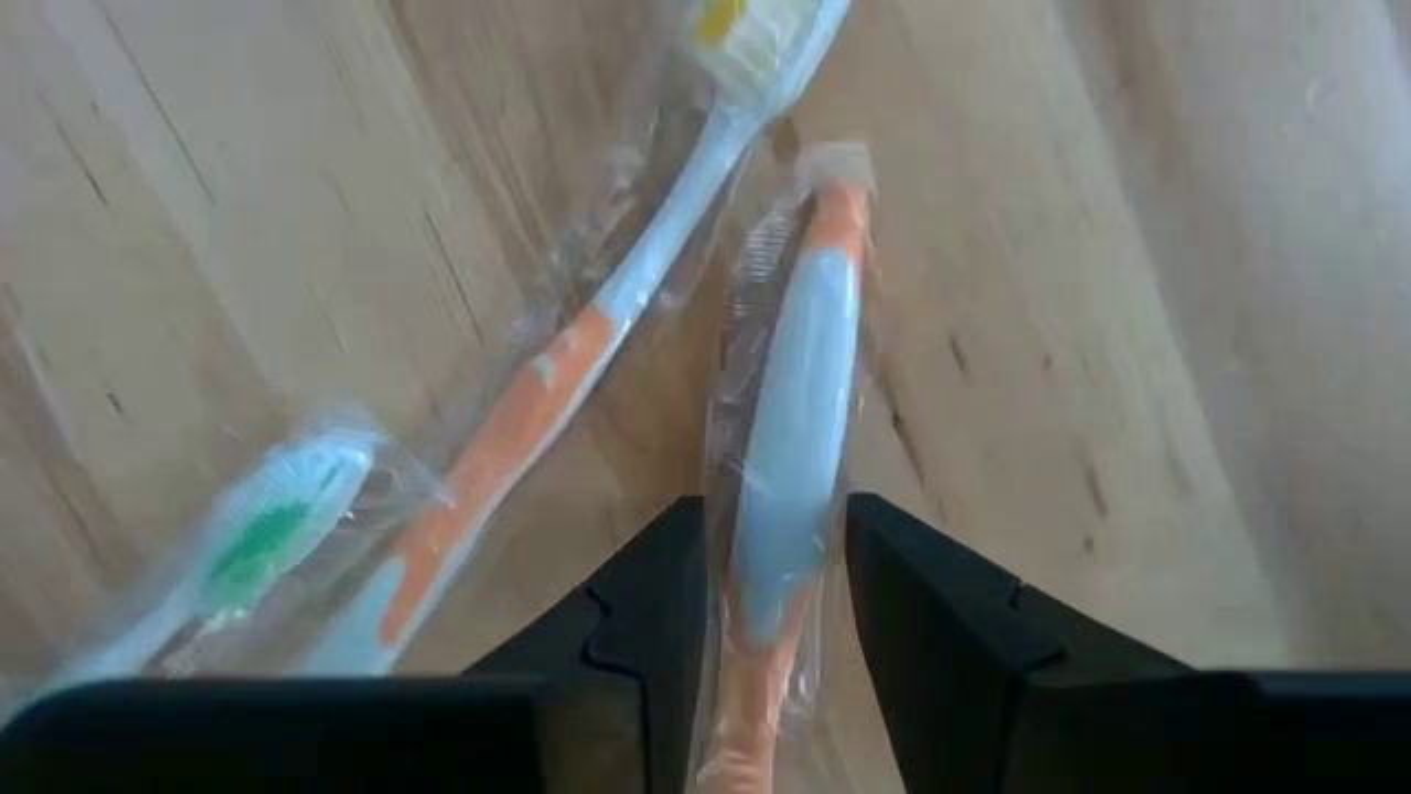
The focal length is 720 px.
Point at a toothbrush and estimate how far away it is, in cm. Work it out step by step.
Location: (805, 389)
Opposite edges: (741, 481), (832, 497)
Apparent size = √((832 - 741)² + (497 - 481)²) = 92 px
Actual size ≈ 1.4 cm
Depth = focal length · actual size / apparent size = 720 · 1.4 / 92 = 11.0 cm
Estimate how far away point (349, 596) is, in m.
0.114
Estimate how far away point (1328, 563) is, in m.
0.117
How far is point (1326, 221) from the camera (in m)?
0.109
